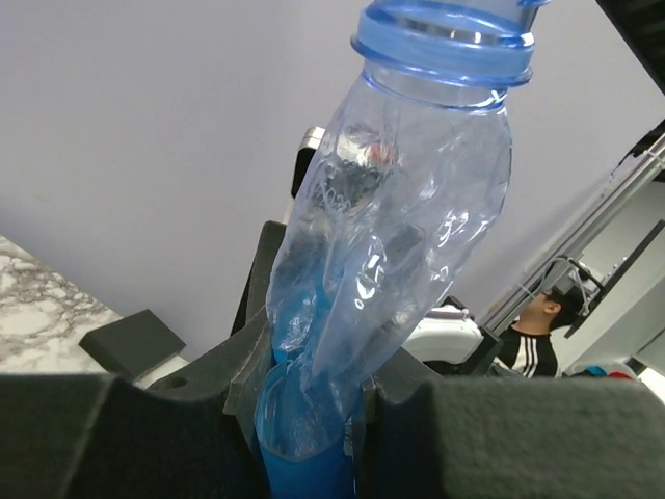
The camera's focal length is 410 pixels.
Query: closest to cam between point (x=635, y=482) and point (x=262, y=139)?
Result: Point (x=635, y=482) sits closer.
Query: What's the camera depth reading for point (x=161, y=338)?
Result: I'd say 0.714 metres.
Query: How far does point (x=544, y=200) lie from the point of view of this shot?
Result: 0.763 metres, roughly.
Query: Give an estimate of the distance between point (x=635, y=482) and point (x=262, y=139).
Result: Around 0.722 metres.
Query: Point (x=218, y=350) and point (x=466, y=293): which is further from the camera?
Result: Point (x=466, y=293).
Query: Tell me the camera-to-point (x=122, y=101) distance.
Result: 0.668 metres.
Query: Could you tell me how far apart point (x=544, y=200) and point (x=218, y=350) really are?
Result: 0.801 metres or so.
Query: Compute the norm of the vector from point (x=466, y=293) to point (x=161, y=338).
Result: That's roughly 0.573 metres.
